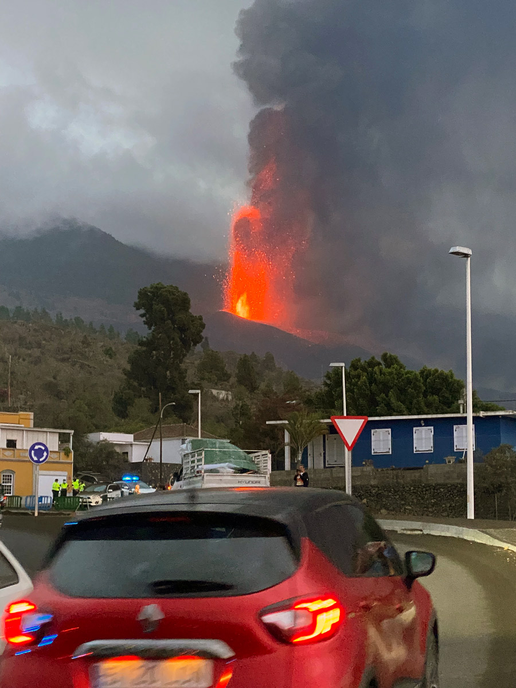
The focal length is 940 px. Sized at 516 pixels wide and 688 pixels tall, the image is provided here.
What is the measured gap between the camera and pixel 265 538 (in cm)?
411

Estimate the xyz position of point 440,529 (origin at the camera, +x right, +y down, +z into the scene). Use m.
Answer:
(5.20, 5.28, 26.91)

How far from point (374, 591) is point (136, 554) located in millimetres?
1213

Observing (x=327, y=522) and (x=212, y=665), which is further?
(x=327, y=522)

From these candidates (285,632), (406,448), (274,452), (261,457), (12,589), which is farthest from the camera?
(274,452)

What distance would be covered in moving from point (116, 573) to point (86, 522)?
404 mm

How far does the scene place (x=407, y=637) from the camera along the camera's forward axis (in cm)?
508

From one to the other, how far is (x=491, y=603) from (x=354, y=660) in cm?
912

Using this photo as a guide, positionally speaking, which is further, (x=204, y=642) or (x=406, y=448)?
(x=406, y=448)

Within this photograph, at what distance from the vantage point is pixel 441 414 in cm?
6338

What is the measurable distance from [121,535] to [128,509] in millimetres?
153

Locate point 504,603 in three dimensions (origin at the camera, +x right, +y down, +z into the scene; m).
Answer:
(3.24, 3.41, 12.41)

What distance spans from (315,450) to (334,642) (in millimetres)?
67205

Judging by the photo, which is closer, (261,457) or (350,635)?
(350,635)

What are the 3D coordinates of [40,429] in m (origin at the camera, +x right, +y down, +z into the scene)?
(-18.32, 7.17, 79.50)

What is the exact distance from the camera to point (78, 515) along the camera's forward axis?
4.60 m

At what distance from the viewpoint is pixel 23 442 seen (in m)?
79.2

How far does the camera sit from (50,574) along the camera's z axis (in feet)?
14.2

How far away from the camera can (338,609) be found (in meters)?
4.00

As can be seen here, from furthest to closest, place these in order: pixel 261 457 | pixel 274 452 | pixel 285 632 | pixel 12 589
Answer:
pixel 274 452
pixel 261 457
pixel 12 589
pixel 285 632

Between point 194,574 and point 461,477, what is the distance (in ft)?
171

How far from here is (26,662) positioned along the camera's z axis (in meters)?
3.99

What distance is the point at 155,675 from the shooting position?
382cm
